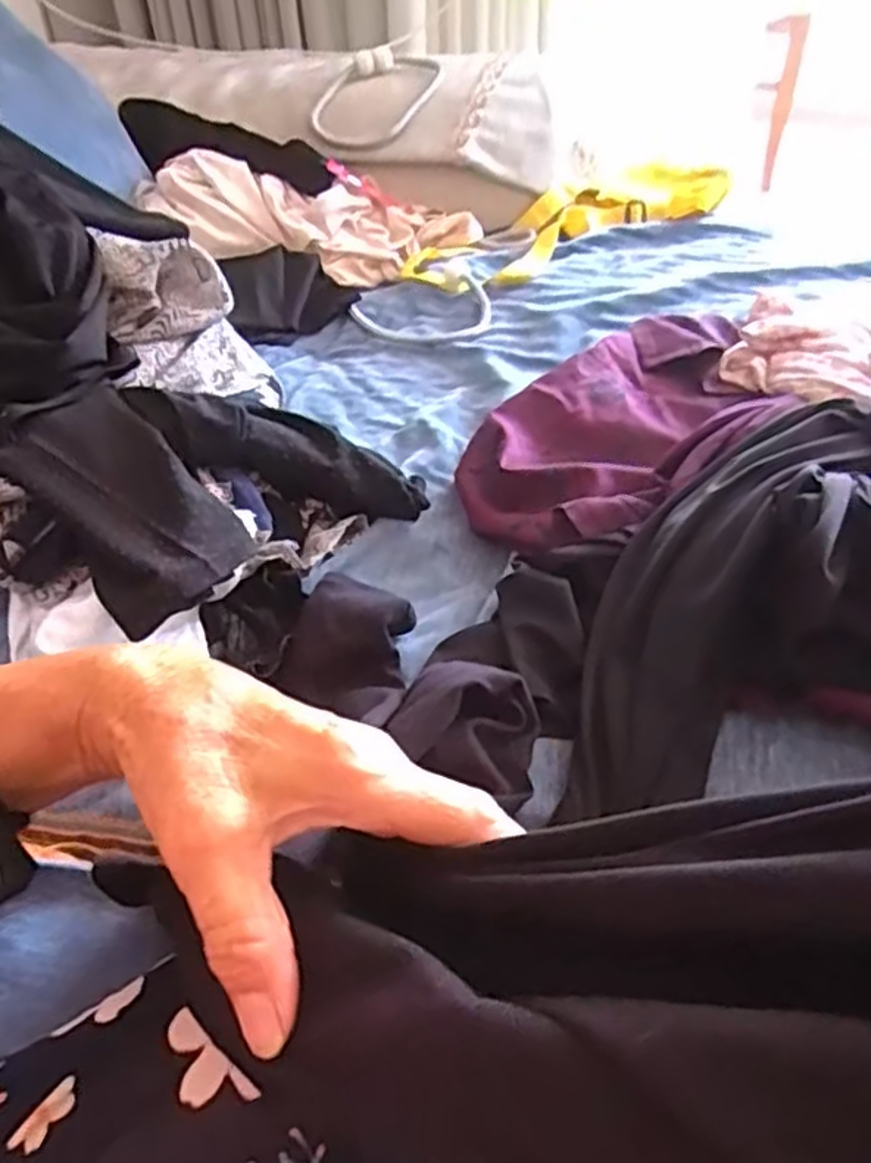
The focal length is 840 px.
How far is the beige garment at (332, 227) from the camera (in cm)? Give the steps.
Opposite edges: (159, 170), (472, 242)
True size ≈ 34.9 cm
Apparent size = √((472 - 159)² + (242 - 170)²) = 321 px
Distance from the camera = focal length · true size / apparent size = 840 · 34.9 / 321 = 91.3 cm
